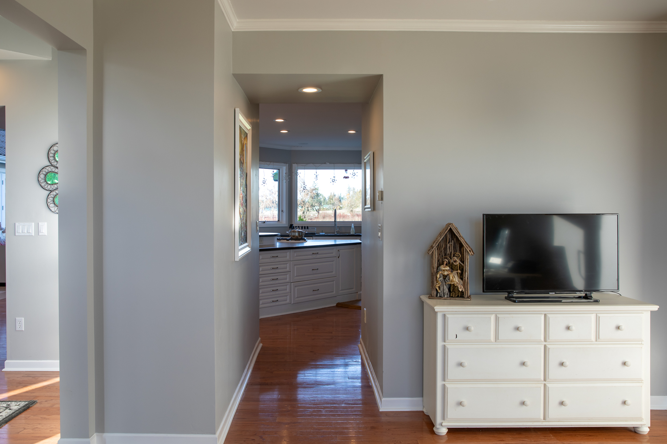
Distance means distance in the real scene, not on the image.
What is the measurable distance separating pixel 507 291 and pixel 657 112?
1592 mm

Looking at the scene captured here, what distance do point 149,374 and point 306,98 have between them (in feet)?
7.36

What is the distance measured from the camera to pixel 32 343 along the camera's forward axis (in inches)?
137

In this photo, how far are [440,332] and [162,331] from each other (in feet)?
5.15

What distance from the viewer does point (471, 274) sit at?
2.80 meters

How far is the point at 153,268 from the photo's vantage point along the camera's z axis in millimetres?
2308

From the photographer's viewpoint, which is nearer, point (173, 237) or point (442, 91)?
point (173, 237)

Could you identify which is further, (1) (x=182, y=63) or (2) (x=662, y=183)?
(2) (x=662, y=183)

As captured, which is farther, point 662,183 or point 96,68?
point 662,183

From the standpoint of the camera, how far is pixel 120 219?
2.30 m

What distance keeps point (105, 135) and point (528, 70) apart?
8.59ft

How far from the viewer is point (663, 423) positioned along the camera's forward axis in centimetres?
263

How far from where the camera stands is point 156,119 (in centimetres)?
229

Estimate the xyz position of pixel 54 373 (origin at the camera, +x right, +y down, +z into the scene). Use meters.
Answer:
(-2.26, 1.23, 3.41)

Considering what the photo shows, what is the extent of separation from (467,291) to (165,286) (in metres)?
1.78

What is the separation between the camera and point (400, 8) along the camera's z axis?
8.38 feet

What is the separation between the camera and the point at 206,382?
2.31 metres

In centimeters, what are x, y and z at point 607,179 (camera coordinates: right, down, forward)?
(181, -28, 280)

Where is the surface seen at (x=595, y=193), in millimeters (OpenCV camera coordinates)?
(1735, -188, 2798)

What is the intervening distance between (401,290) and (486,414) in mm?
864

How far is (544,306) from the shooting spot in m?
2.46
